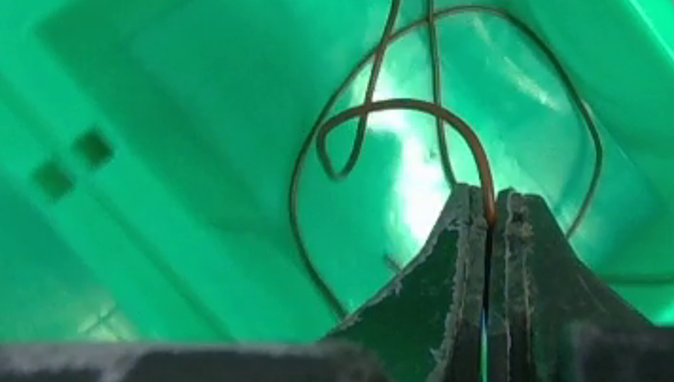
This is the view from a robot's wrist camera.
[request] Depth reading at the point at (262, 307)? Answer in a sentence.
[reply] I'd say 17.6cm.
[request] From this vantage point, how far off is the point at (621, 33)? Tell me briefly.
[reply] Roughly 18.3cm.
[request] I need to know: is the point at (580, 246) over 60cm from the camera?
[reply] No
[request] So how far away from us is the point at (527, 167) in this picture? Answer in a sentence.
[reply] That's 25.2cm.
